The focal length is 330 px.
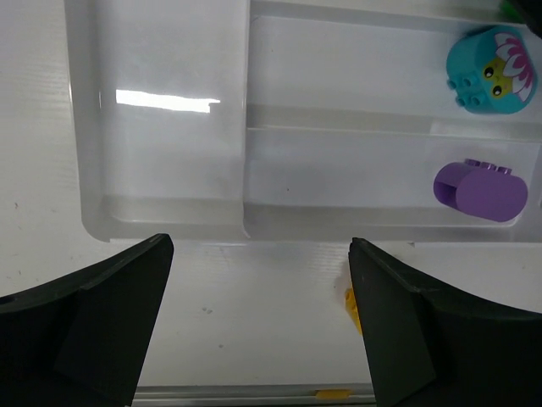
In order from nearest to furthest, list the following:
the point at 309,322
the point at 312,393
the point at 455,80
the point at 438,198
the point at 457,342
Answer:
the point at 457,342 → the point at 455,80 → the point at 438,198 → the point at 309,322 → the point at 312,393

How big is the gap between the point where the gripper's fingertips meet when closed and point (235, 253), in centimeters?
14.1

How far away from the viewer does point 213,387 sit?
322 mm

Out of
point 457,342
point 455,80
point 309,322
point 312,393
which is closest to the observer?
point 457,342

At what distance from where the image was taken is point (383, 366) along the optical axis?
0.341 ft

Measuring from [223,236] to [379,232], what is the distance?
0.136 metres

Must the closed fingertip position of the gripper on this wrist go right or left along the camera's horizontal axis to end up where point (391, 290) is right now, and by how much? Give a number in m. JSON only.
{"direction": "right", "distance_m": 0.041}

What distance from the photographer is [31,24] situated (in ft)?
0.734

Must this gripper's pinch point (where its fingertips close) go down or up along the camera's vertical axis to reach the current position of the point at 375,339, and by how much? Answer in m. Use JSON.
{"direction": "down", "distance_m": 0.028}

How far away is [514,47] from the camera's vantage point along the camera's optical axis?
231 millimetres

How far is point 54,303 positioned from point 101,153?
0.205 meters

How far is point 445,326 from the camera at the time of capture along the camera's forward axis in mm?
67

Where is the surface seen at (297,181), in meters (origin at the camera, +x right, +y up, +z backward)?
(0.022, 0.021, -0.273)

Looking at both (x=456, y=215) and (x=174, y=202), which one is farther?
(x=456, y=215)

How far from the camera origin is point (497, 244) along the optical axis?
267mm

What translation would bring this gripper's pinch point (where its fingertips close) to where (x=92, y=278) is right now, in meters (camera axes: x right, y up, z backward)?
(-0.043, -0.003, 0.058)

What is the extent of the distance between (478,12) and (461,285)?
238 millimetres

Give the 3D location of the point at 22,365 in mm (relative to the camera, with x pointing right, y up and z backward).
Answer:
(-47, -30, -63)

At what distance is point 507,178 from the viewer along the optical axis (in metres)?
0.258

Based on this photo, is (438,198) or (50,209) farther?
(438,198)

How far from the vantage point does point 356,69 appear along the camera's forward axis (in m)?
0.254

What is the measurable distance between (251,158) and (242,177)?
0.66 inches

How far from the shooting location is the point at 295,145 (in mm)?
264

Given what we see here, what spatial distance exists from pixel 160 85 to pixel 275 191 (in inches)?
4.65

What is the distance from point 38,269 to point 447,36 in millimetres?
375

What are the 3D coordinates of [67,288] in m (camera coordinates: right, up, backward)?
(-0.052, -0.021, -0.084)
